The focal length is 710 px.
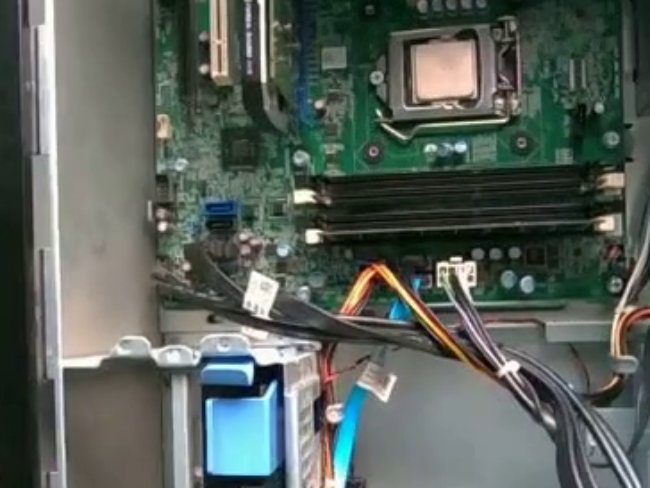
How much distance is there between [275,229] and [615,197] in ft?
0.56

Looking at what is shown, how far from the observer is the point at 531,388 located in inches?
11.87

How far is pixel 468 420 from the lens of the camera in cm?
37.7

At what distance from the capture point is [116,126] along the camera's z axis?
1.164 feet

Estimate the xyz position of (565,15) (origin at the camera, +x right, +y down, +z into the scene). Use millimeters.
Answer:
(121, -114, 373)

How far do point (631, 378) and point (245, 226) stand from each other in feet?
0.68

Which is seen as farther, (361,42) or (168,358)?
(361,42)

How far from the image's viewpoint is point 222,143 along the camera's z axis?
0.39 metres

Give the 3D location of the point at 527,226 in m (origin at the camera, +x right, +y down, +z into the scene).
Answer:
(0.095, -0.008, 0.339)

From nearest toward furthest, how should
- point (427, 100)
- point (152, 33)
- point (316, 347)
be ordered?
point (316, 347), point (427, 100), point (152, 33)

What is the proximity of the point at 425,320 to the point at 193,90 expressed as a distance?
0.18m

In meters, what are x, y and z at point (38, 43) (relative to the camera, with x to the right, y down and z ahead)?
(-0.097, -0.068, 0.244)

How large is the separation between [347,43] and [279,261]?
0.395 feet

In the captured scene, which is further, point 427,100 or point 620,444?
point 427,100

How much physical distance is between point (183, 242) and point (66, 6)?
131 millimetres

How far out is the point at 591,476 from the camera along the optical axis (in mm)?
260

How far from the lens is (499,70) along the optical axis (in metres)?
0.37

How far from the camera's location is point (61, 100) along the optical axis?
300mm

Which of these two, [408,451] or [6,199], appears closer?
[6,199]

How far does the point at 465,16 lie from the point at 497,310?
151 millimetres

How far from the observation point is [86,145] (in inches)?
12.64

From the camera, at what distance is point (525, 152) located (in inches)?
14.50

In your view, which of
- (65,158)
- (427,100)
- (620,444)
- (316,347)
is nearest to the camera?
(620,444)
